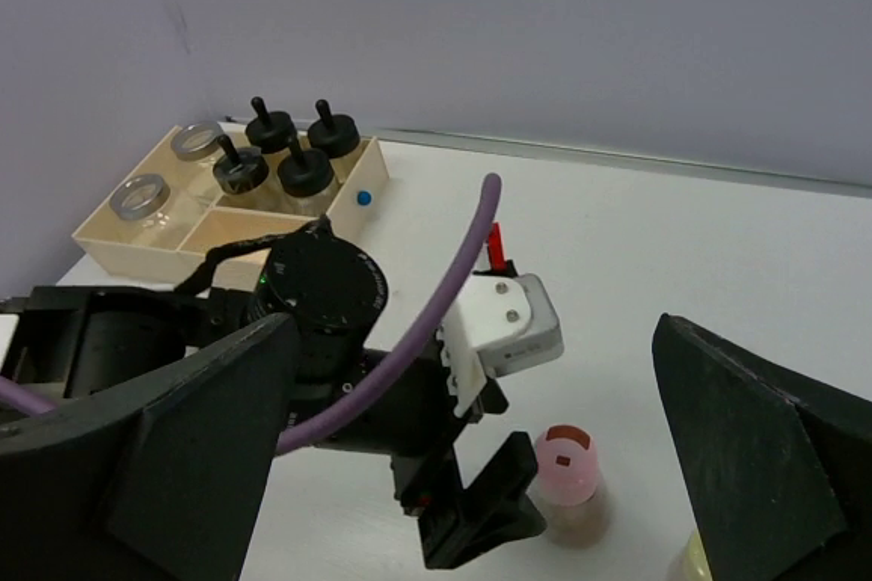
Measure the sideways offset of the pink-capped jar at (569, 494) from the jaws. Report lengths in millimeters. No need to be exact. Best guess: 67 mm to the right.
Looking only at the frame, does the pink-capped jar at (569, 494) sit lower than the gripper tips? Yes.
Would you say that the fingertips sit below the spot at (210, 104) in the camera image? Yes.
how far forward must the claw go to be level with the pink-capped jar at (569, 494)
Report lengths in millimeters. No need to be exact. Still 54 mm.
